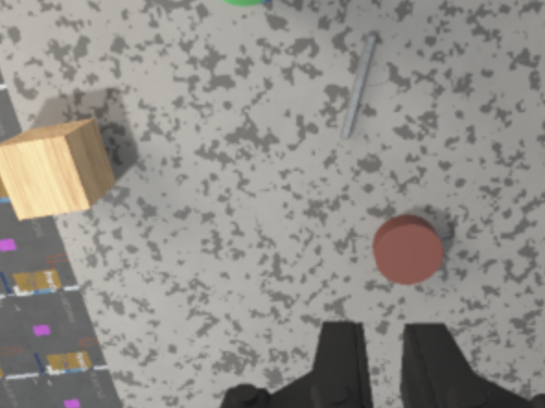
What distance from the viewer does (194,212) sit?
1.359ft

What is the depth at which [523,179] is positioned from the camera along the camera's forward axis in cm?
38.4

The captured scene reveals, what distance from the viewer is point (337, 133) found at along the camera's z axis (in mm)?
382

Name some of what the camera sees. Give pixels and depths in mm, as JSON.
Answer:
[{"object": "cylinder", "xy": [407, 249], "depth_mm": 391}, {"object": "block", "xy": [54, 168], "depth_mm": 353}]

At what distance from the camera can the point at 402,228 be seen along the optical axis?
1.262 feet

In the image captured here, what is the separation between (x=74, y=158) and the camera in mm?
352

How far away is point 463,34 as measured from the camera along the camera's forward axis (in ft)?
1.145

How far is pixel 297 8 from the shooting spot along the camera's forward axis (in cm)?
35.2

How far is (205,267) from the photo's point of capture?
1.419ft
